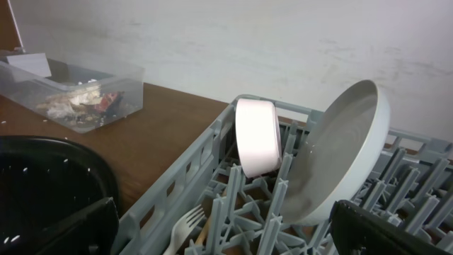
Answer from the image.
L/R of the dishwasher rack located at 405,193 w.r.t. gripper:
right
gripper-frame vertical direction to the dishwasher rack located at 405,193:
down
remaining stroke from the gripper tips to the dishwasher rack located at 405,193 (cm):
18
